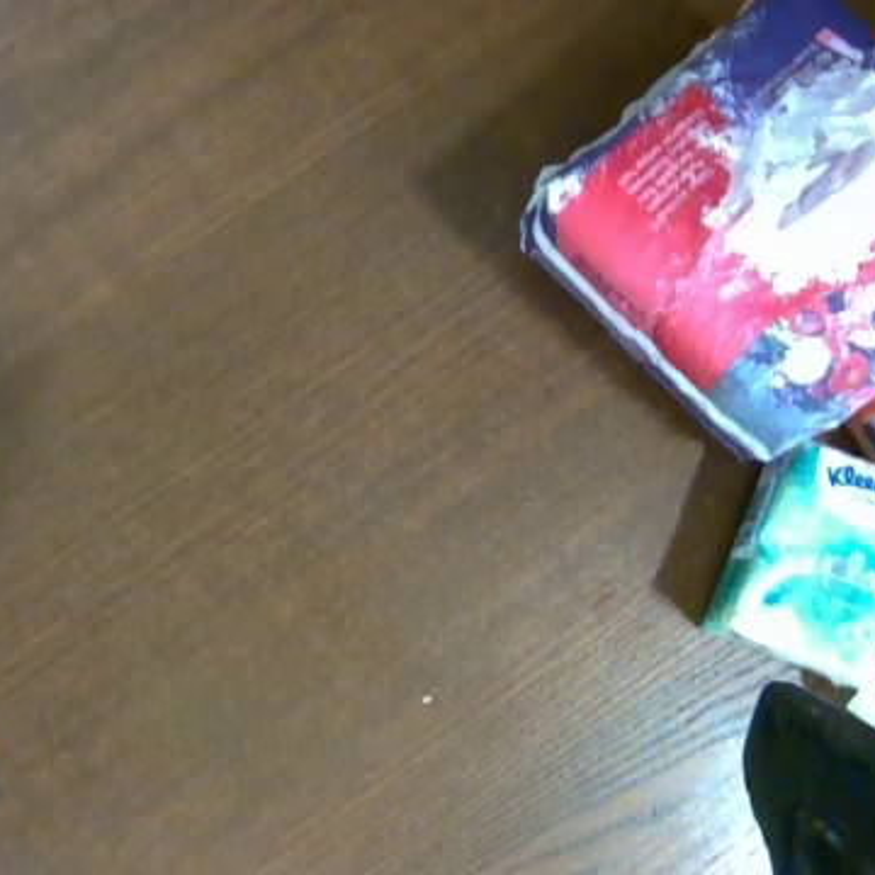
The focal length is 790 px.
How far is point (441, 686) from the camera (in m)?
0.28
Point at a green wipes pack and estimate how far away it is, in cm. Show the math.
Pixel: (820, 574)
Opposite edges: (793, 661), (872, 465)
Size in the image = √((872 - 793)² + (661 - 465)²) = 211 px
Real size ≈ 7.3 cm
Distance from the camera = focal length × real size / size in the image = 790 × 7.3 / 211 = 27.3 cm
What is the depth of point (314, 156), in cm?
32.0
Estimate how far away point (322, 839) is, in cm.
27.4
